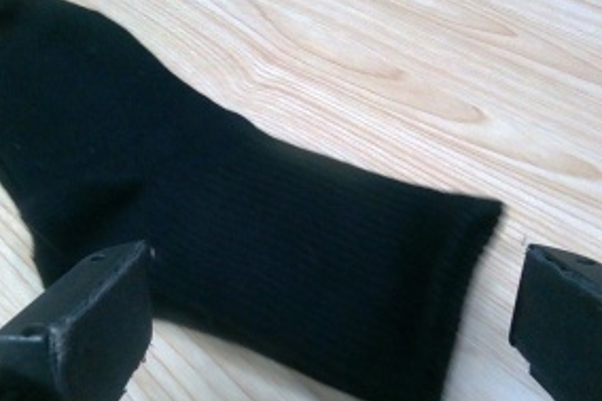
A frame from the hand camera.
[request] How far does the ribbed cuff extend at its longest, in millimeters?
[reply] The overall length of the ribbed cuff works out to 107 millimetres.
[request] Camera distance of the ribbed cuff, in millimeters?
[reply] The ribbed cuff lies at roughly 156 millimetres from the camera.
